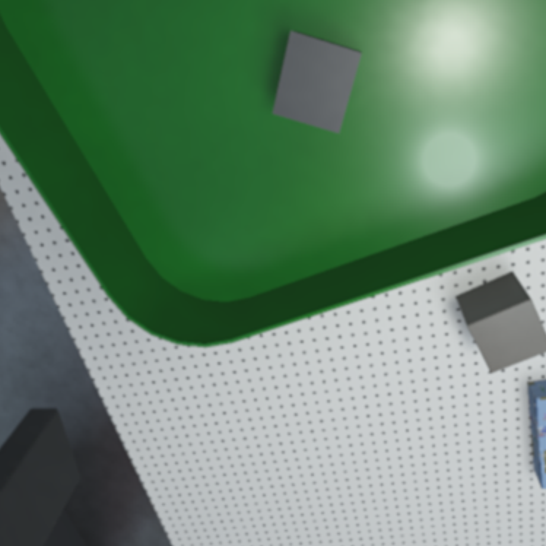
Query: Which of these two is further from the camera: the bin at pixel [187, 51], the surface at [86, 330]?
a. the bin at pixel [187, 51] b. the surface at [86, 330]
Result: b. the surface at [86, 330]
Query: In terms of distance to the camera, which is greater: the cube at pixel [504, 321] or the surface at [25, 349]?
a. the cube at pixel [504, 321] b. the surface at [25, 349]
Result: b. the surface at [25, 349]
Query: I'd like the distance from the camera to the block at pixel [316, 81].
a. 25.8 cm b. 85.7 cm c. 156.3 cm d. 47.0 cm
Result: a. 25.8 cm
